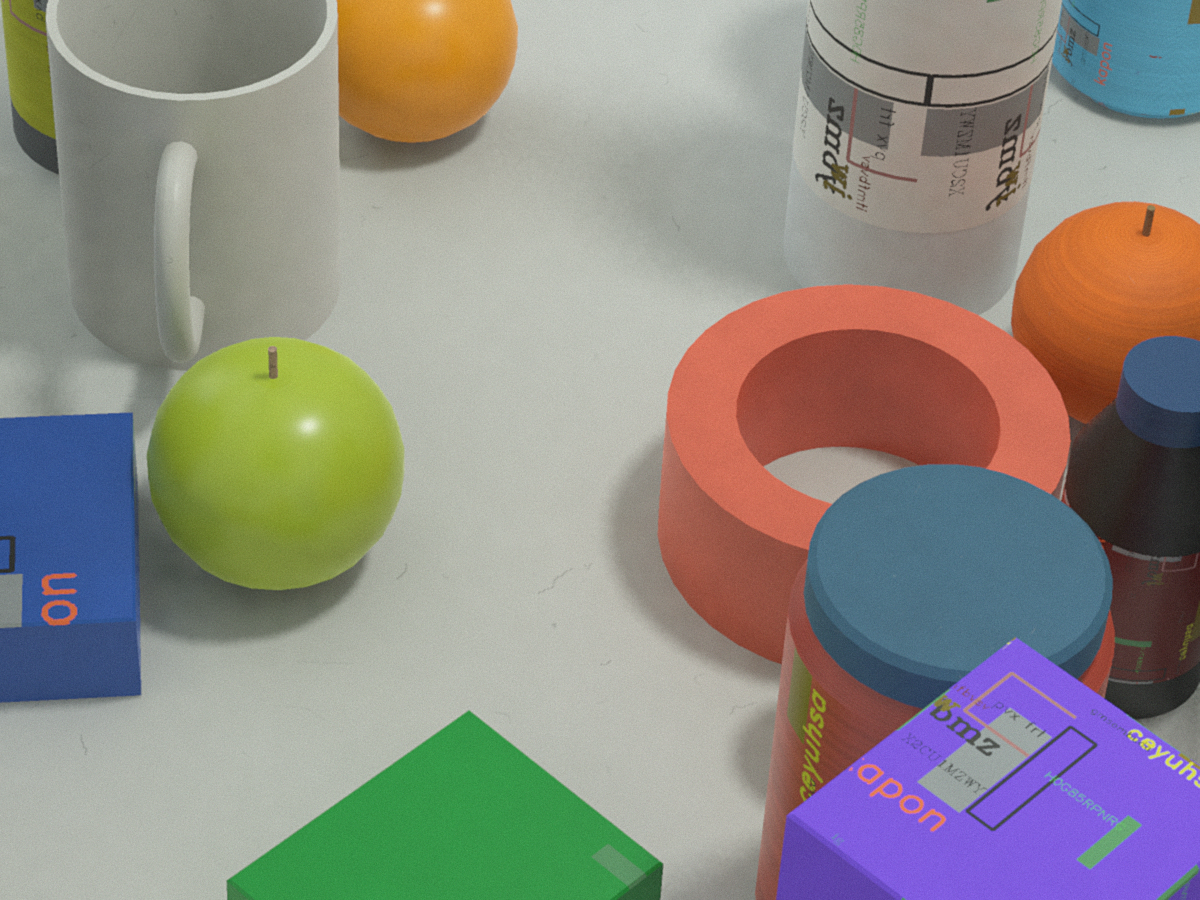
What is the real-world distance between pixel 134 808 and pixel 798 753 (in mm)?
196

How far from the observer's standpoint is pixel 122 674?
3.068ft

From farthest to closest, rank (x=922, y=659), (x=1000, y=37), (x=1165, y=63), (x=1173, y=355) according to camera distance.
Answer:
1. (x=1165, y=63)
2. (x=1000, y=37)
3. (x=1173, y=355)
4. (x=922, y=659)

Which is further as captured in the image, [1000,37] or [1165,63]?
[1165,63]

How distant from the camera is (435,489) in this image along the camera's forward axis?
1.007m

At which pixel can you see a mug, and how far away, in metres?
(197, 174), 0.987 metres

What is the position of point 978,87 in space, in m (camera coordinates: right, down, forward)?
(0.113, -0.108, 1.004)

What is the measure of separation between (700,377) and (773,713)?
101 millimetres

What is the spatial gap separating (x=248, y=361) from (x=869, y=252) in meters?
0.213

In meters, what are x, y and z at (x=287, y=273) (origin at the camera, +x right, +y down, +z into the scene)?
(-0.095, -0.054, 1.027)

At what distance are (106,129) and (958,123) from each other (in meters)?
0.253

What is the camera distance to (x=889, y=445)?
1.025 m

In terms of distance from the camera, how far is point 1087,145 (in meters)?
1.141

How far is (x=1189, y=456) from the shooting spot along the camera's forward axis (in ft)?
2.934

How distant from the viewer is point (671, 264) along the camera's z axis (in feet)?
3.565

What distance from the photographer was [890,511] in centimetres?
81.8

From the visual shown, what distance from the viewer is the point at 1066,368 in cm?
100.5

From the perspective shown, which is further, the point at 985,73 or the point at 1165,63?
the point at 1165,63
